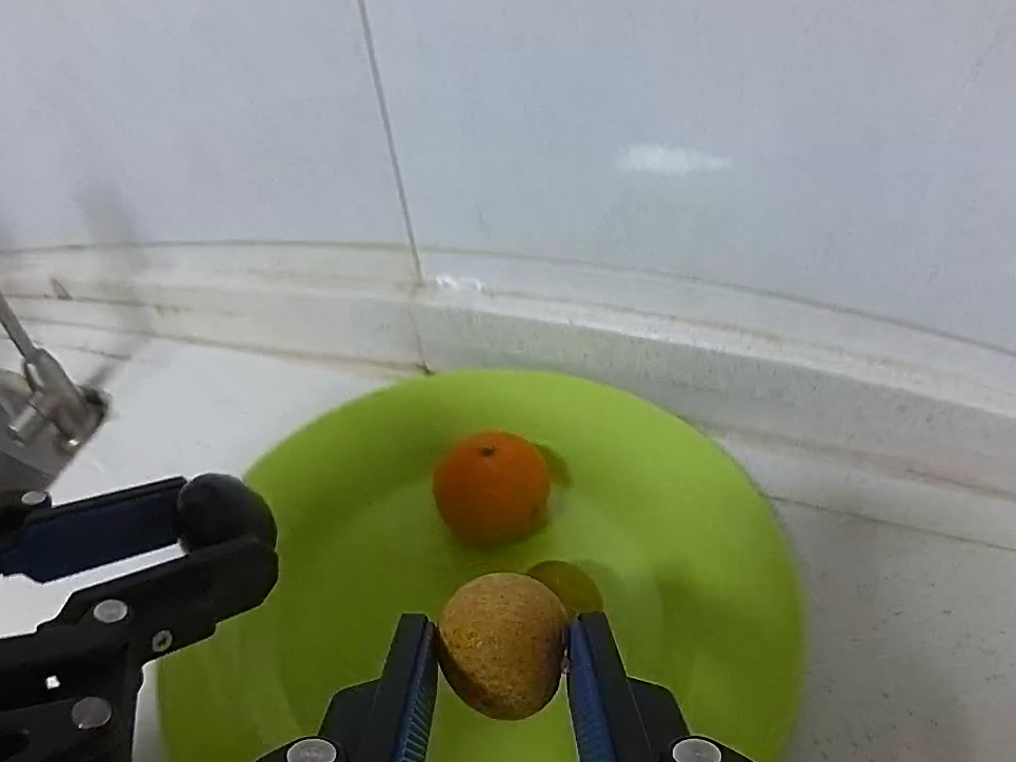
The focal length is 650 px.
Find the true width of the orange @ x=494, y=477. Round it. 0.04 metres
If I drew a straight line from the tan speckled round fruit @ x=500, y=624 to the green plate @ x=652, y=510, how long would it be? Round it. 0.14 metres
Is the green plate @ x=652, y=510 nearer the camera than the tan speckled round fruit @ x=500, y=624, or is it the reverse? the tan speckled round fruit
